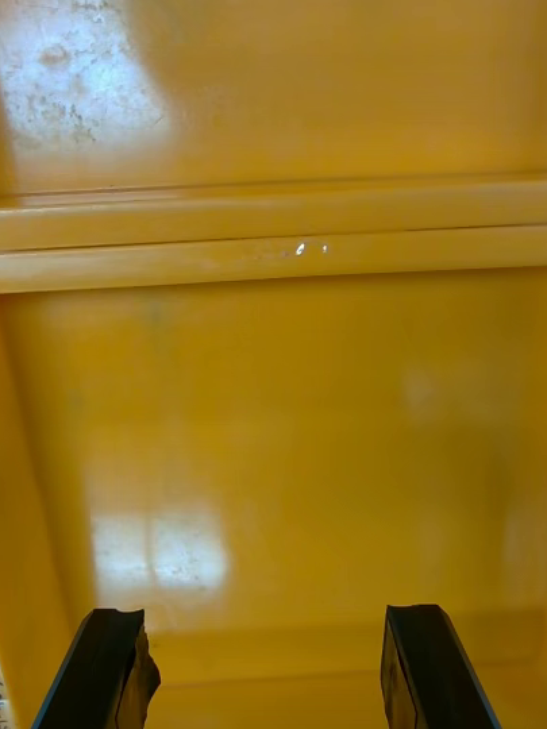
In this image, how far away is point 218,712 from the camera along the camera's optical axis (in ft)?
1.070

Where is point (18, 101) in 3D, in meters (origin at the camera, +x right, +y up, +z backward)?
(-0.114, 0.117, -0.237)

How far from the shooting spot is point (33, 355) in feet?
0.889

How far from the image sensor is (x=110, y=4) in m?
0.226

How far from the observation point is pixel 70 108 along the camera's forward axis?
0.781ft

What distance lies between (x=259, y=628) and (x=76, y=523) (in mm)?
132

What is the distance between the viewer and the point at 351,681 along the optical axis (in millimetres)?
339

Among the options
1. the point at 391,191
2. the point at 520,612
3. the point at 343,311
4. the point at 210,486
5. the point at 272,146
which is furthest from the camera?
the point at 520,612

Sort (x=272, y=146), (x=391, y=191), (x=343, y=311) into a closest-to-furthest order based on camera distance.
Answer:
(x=391, y=191)
(x=272, y=146)
(x=343, y=311)

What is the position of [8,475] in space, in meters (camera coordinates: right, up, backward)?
(-0.137, -0.058, -0.271)

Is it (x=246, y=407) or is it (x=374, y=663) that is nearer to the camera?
(x=246, y=407)

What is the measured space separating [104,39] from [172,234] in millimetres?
106

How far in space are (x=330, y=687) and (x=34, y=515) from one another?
0.216m

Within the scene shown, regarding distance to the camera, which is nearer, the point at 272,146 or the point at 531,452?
the point at 272,146

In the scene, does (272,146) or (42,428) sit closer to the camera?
(272,146)

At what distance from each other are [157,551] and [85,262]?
0.186 m

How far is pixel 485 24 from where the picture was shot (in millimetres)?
233

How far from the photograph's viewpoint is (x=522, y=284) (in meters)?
0.268

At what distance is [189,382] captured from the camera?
0.911ft

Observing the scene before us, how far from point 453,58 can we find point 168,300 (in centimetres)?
17.1

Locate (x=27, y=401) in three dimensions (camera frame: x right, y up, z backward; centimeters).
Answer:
(-13.0, -2.0, -27.9)

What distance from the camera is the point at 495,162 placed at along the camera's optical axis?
0.251 metres

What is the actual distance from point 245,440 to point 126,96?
177 millimetres
